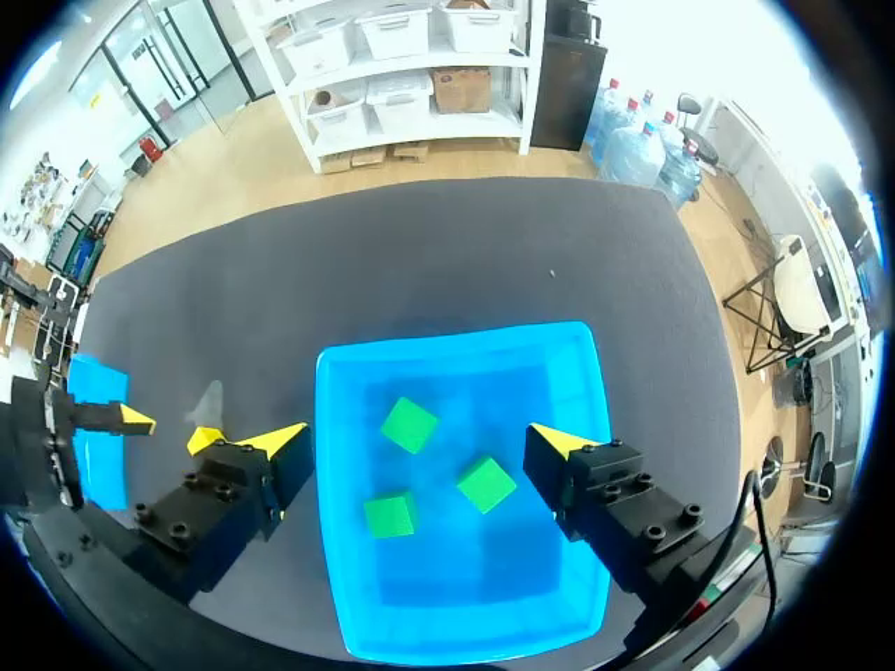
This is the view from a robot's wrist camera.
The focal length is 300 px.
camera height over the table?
about 233 mm
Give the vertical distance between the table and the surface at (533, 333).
about 70 mm
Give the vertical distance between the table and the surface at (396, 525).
about 33 mm
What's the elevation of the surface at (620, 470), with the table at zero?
about 148 mm
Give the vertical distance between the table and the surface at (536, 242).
about 0 mm
